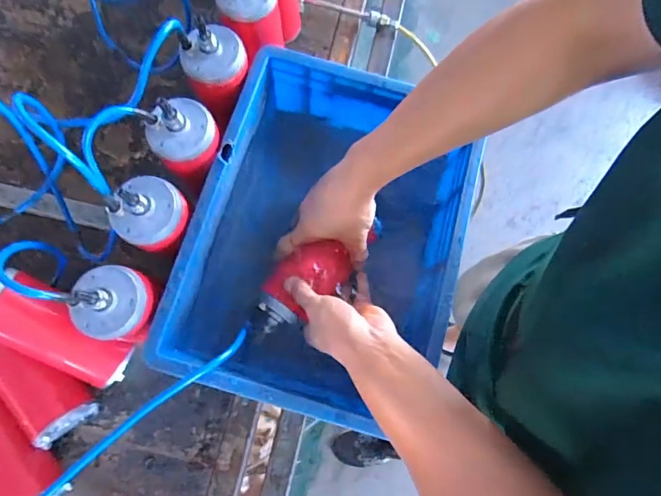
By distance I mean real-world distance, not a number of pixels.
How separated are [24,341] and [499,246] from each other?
129.0cm

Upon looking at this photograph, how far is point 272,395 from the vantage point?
432 mm

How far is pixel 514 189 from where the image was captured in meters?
1.455

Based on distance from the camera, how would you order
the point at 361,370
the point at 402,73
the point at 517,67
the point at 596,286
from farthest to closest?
the point at 402,73 → the point at 361,370 → the point at 517,67 → the point at 596,286

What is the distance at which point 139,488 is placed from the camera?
21.03 inches

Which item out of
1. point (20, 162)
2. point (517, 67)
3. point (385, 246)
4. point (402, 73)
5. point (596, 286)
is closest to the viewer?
point (596, 286)

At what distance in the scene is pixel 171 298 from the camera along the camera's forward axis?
0.448m

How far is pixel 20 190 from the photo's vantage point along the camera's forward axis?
62.5 cm

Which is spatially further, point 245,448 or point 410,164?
point 245,448

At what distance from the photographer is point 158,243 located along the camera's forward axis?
45.7cm

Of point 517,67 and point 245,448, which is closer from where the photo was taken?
point 517,67

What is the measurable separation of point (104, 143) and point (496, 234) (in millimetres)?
1180

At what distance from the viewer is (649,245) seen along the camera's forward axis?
0.237 metres

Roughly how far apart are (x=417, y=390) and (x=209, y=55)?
0.425 metres

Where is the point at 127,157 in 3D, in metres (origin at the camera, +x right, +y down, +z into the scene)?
(-0.305, -0.137, 0.636)

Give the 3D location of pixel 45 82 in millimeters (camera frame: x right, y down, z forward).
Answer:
(-448, -261, 668)

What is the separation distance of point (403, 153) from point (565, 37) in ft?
0.517

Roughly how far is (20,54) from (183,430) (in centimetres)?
64.4

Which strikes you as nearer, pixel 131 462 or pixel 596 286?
pixel 596 286

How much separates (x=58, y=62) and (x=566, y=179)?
146.6 centimetres

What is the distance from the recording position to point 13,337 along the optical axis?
19.03 inches

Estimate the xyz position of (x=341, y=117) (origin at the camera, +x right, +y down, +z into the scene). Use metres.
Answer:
(0.015, -0.183, 0.595)

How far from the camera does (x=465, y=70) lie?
1.215 ft
